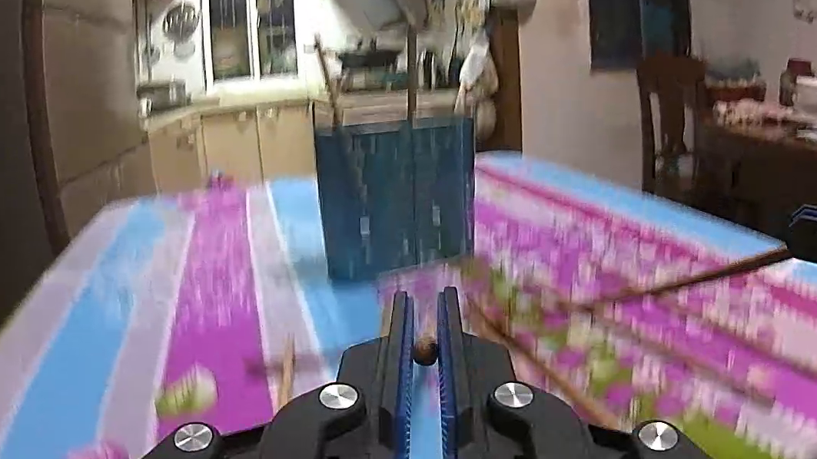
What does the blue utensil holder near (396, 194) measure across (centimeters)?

The blue utensil holder near (396, 194): about 14.0 centimeters.

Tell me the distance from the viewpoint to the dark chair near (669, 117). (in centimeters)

It's roughly 197.0 centimeters from the lens.

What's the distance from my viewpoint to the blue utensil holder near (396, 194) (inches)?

Around 15.7 inches.

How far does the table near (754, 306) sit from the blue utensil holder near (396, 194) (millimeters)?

It comes to 319 millimeters.

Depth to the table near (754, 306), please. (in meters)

Around 0.306 meters.

